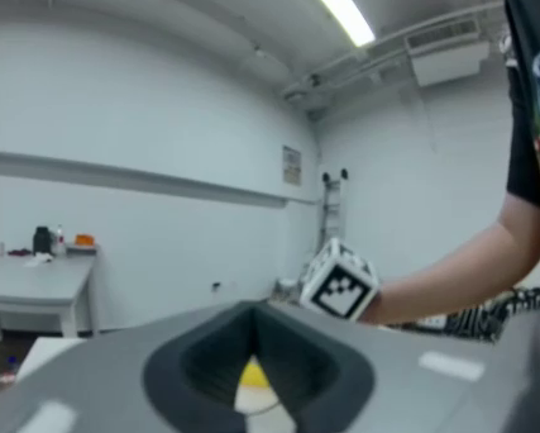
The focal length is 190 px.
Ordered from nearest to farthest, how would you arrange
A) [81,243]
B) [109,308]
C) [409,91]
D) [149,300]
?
1. [81,243]
2. [109,308]
3. [149,300]
4. [409,91]

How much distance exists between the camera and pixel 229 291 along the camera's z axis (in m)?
2.131

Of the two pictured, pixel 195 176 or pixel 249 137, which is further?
pixel 249 137

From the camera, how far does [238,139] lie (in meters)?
2.116

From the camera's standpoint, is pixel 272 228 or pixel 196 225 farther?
pixel 272 228

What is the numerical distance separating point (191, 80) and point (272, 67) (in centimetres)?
115.9

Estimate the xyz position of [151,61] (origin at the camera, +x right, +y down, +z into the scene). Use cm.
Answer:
(-114.6, -153.8, 133.0)

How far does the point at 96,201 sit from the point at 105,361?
1.752m

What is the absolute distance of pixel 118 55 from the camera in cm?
109.9

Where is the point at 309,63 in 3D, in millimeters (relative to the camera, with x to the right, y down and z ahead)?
(604, -2156, 2249)

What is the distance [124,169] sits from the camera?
4.249ft

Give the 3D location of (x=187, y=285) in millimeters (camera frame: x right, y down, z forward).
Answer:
(-822, 712, 1775)

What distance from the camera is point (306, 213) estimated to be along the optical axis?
3.094 meters

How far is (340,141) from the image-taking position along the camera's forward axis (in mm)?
3009

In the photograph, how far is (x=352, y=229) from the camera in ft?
9.312

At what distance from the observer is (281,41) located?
1.866 meters

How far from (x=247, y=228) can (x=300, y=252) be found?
1.083 meters

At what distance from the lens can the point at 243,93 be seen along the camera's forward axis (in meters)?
2.161

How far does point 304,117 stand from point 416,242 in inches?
103.33

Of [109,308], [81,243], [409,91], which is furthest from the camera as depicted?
[409,91]

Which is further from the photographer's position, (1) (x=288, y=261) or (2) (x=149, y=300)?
(1) (x=288, y=261)

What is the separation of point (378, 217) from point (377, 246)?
41.2 cm

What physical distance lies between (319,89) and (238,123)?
1.443 meters
